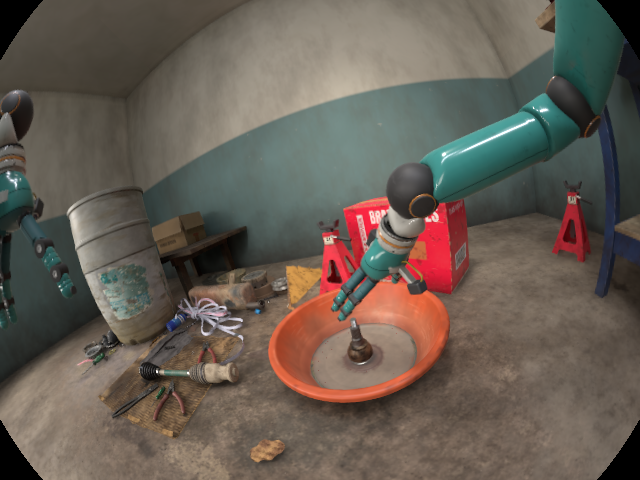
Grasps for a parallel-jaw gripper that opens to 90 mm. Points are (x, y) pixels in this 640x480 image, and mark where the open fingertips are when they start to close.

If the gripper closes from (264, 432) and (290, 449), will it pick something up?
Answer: No

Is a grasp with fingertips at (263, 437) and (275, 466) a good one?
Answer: Yes

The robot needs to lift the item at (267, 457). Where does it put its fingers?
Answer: [[254, 442], [280, 460]]

